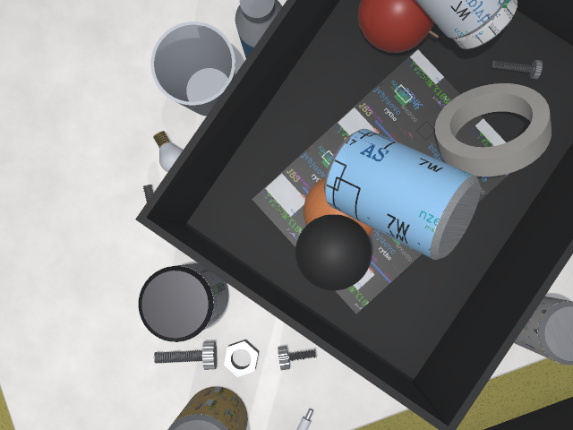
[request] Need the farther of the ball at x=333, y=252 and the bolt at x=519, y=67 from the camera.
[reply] The bolt
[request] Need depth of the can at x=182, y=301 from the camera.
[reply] 55.7 centimetres
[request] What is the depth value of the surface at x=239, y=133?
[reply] 64.4 centimetres
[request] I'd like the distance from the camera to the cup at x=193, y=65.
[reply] 67.2 centimetres
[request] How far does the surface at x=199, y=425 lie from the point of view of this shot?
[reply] 55.1 centimetres
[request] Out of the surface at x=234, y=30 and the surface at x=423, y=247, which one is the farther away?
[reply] The surface at x=234, y=30
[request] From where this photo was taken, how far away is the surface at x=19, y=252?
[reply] 68.6 centimetres
